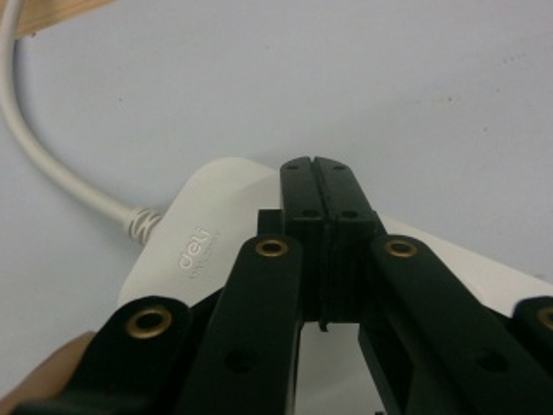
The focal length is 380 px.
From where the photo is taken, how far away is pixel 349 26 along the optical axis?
0.185 m

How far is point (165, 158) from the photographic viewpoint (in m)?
0.169

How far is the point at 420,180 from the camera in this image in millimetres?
149

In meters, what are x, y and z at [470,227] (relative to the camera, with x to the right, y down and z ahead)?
(0.074, 0.008, 0.140)

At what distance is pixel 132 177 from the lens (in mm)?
167

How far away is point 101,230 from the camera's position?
157 mm

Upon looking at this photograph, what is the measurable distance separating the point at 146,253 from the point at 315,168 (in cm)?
6.0

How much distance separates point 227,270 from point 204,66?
0.117 meters

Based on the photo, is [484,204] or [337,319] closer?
[337,319]

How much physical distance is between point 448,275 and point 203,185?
8.3 centimetres

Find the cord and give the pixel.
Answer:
[30, 147]

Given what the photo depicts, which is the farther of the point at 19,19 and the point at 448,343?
the point at 19,19

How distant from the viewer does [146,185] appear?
164 millimetres

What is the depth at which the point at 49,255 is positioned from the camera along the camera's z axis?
0.156 meters

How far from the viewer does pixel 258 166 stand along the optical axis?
126mm

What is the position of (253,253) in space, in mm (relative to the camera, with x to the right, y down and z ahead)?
(-5, 9, 76)

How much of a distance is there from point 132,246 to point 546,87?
0.618 feet

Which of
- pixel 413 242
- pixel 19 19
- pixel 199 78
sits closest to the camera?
pixel 413 242
